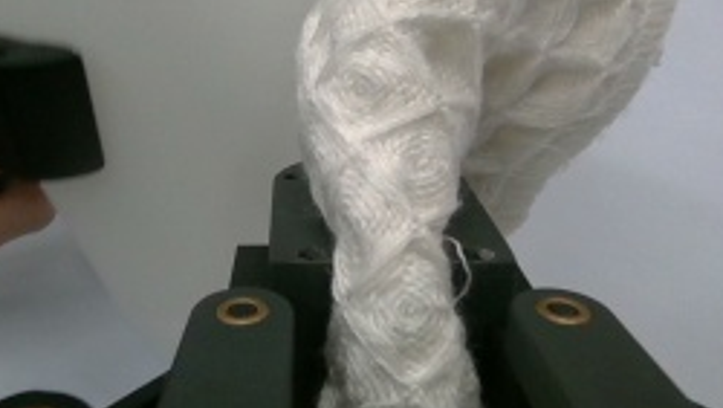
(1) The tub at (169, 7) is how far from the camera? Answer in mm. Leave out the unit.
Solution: 109
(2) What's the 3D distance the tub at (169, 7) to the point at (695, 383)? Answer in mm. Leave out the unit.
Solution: 165
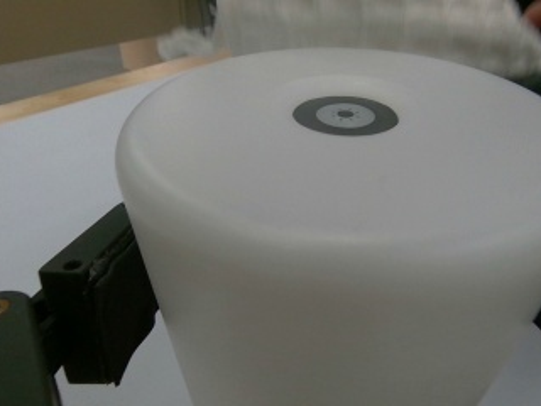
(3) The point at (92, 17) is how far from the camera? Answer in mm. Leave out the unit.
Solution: 1484
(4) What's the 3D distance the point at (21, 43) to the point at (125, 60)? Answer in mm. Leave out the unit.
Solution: 721
